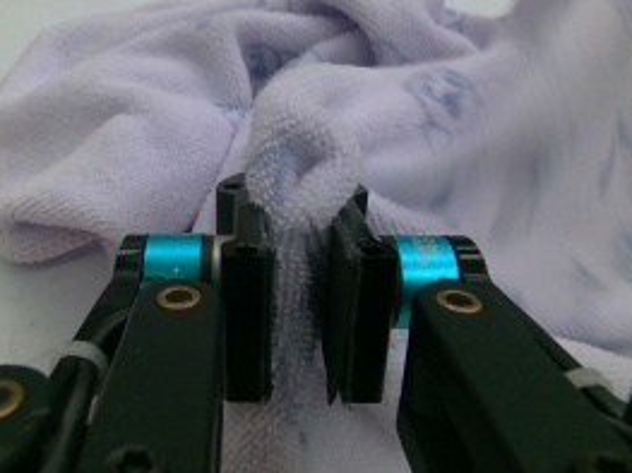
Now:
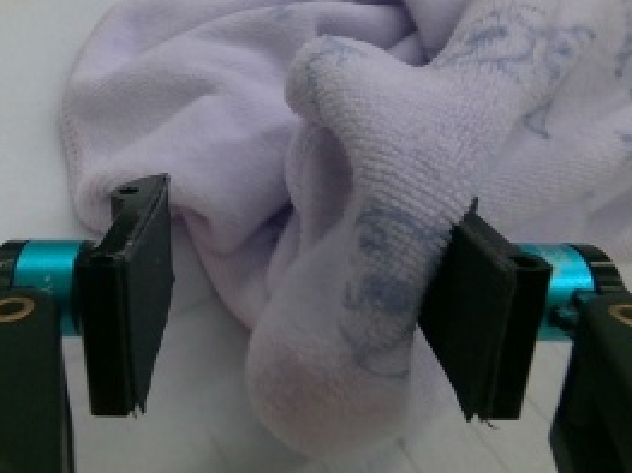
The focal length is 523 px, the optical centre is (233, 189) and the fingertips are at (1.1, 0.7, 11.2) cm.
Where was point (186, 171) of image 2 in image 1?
[91, 194]
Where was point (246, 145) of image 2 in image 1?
[158, 163]
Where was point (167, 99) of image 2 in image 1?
[81, 120]
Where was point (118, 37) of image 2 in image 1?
[46, 65]
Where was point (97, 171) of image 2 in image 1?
[5, 197]
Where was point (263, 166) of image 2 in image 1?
[176, 185]
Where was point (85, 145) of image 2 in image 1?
[3, 171]
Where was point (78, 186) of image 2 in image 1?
out of view
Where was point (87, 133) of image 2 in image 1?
[5, 158]
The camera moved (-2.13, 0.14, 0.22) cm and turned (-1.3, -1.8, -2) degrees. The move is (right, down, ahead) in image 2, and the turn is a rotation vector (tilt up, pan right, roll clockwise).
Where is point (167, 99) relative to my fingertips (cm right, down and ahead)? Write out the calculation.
In image 1: (81, 120)
Lens distortion: small
Corrected for the turn = (81, 120) rotated by (1.3, 1.8, 2) degrees = (101, 104)
Disparity in x = 101 − 167 = -66 px
Pixels from centre = 101 − 233 = -132 px
Depth = (focal length × move right − pixels from centre × move ahead) / disparity = (523 × (-2.13) − (-132) × 0.22) / (-66) = (-1113.99 − (-29.04)) / (-66) = -1084.95 / (-66) = 16.4 cm
Right of the camera = (x − centre x) × depth / focal length = (167 − 233) × 16.4 / 523 = -2.1 cm
Down from the camera = (y − centre y) × depth / focal length = (99 − 189) × 16.4 / 523 = -2.8 cm
From the fingertips = (right, down, depth) − fingertips = (-2.1, -2.8, 16.4) − (1.1, 0.7, 11.2) = (-3.2, -3.5, 5.2) cm
Between the fingers? no
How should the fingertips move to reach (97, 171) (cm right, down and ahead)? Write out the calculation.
In image 1: (5, 197)
Lens distortion: small
Corrected for the turn = (5, 197) rotated by (1.3, 1.8, 2) degrees = (24, 178)
Disparity in x = 24 − 97 = -73 px
Pixels from centre = 24 − 233 = -209 px
Depth = (focal length × move right − pixels from centre × move ahead) / disparity = (523 × (-2.13) − (-209) × 0.22) / (-73) = (-1113.99 − (-45.98)) / (-73) = -1068.01 / (-73) = 14.6 cm
Right of the camera = (x − centre x) × depth / focal length = (97 − 233) × 14.6 / 523 = -3.8 cm
Down from the camera = (y − centre y) × depth / focal length = (171 − 189) × 14.6 / 523 = -0.5 cm
From the fingertips = (right, down, depth) − fingertips = (-3.8, -0.5, 14.6) − (1.1, 0.7, 11.2) = (-4.9, -1.2, 3.4) cm
Between the fingers? no
